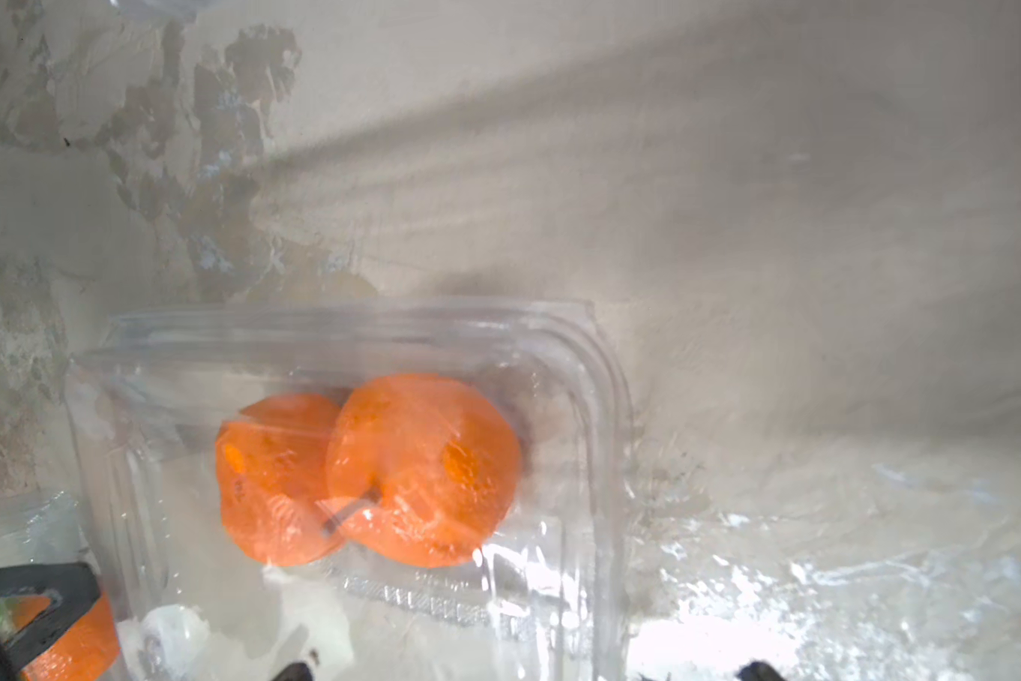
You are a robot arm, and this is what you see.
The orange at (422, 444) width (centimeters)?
I'd estimate 5.9 centimeters.
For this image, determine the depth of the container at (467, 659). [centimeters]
The container at (467, 659) sits about 20.0 centimeters away.
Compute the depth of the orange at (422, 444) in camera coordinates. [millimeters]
Depth: 145 millimeters.
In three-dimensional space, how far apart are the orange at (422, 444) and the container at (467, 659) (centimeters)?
It comes to 10.0 centimeters.
